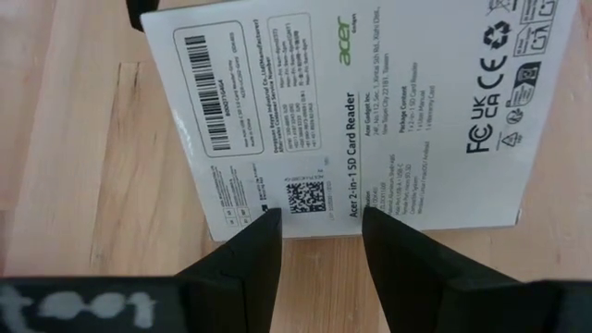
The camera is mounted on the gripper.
Tell me the distance between the camera and the surface at (313, 231).
Answer:
The photo places the surface at (313, 231) at a depth of 0.114 meters.
distance camera the surface at (457, 95)
Answer:
The surface at (457, 95) sits 0.088 meters from the camera.
The surface at (547, 208) or the surface at (444, 108): which one is nearer the camera?
Answer:
Out of the surface at (547, 208) and the surface at (444, 108), closest to the camera is the surface at (444, 108).
Which one is less deep in the scene, the surface at (181, 230) or the surface at (545, 89)?
Answer:
Checking the surface at (181, 230) against the surface at (545, 89), the one with less depth is the surface at (545, 89).
depth from camera for the surface at (281, 309)
Answer:
The distance between the lens and the surface at (281, 309) is 0.122 meters.
